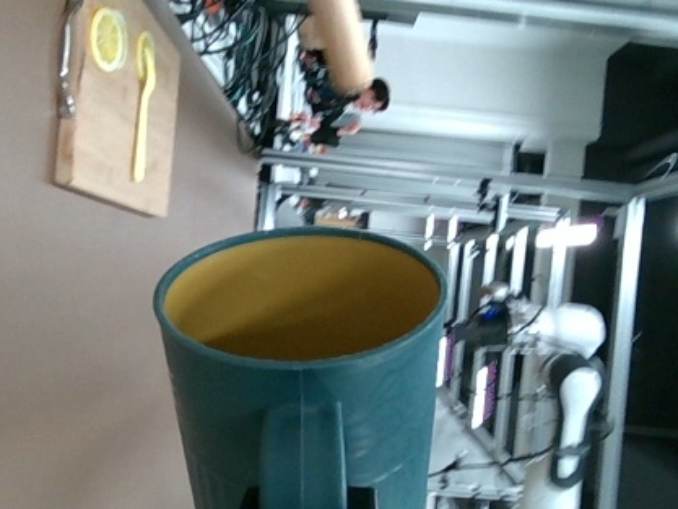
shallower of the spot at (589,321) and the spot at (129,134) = the spot at (129,134)
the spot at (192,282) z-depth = 0.177 m
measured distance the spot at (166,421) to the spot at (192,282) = 1.004 m
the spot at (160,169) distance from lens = 0.873 m
